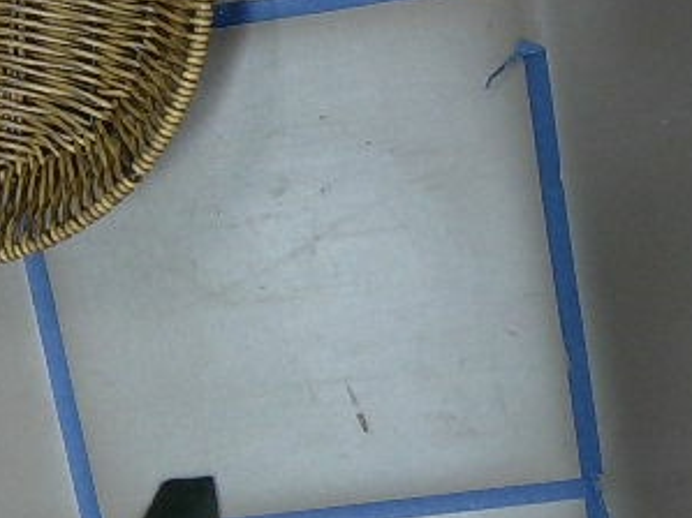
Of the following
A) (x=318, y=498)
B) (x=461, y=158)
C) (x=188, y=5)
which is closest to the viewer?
(x=188, y=5)

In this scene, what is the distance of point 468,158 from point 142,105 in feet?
0.46

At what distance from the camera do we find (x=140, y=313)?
50.3 centimetres

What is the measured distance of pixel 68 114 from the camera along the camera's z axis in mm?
476

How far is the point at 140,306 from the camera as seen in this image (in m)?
0.50

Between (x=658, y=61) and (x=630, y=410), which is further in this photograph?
(x=630, y=410)

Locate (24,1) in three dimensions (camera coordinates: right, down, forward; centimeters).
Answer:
(-13.8, -11.1, 46.6)

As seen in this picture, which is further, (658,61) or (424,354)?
(424,354)

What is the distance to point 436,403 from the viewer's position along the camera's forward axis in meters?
0.49

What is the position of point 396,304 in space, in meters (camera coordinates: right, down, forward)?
(0.023, 0.020, 0.485)

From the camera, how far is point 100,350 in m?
0.51

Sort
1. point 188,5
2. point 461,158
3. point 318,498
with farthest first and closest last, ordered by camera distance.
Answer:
1. point 318,498
2. point 461,158
3. point 188,5

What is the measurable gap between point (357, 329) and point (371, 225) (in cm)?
4.9

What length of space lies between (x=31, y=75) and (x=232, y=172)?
0.10 meters

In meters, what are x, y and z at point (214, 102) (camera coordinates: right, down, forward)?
(-0.058, -0.069, 0.473)

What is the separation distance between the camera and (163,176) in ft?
1.59

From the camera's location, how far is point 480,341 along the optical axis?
48.4cm

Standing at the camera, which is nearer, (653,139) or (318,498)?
(653,139)

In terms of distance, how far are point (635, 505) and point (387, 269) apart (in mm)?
157

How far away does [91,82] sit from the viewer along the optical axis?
471 mm

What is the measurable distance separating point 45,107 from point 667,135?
0.27 m

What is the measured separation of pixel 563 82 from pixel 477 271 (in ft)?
0.30

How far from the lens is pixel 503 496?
1.643 ft
